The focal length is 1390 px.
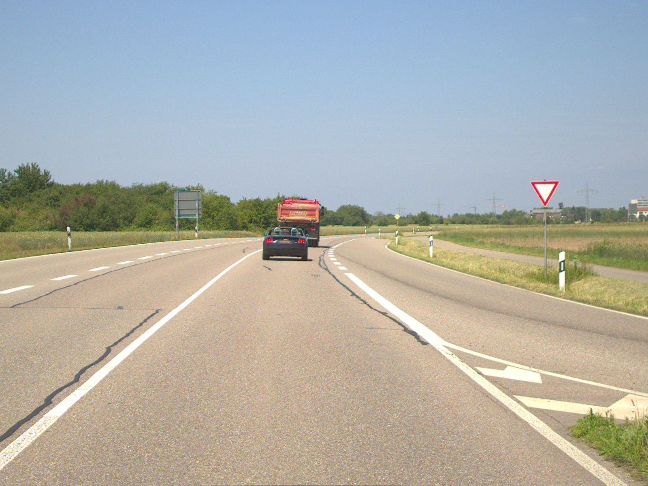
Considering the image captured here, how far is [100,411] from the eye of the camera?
1085cm

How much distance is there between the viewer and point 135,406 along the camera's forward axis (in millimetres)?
11202

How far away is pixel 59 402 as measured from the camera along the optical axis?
11130 mm

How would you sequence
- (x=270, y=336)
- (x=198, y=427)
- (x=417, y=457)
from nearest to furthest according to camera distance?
(x=417, y=457) → (x=198, y=427) → (x=270, y=336)

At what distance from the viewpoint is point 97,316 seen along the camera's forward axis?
20.7m

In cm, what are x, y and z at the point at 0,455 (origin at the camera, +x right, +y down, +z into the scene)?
(-205, 134, 878)

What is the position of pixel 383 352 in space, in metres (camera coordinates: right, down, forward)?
(0.69, 1.25, 15.99)

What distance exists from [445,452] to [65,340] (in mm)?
8418

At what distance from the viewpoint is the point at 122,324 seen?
19.1 m

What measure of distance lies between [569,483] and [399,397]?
3.79 meters

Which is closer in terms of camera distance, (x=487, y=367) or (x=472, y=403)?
(x=472, y=403)

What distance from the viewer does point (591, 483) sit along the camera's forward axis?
8.25 metres

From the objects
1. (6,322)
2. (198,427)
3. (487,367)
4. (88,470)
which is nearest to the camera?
(88,470)

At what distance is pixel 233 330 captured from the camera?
738 inches

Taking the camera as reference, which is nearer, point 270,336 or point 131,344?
point 131,344

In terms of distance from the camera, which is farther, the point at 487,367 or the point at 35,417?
the point at 487,367

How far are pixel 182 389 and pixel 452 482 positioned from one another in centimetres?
457

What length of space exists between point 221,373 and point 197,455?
451cm

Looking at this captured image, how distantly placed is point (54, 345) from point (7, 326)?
299cm

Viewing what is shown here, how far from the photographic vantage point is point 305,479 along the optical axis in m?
8.26

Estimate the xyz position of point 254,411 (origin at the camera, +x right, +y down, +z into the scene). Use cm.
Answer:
(-56, 133, 1101)

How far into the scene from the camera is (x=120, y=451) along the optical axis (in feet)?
29.7

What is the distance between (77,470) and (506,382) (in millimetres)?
5950
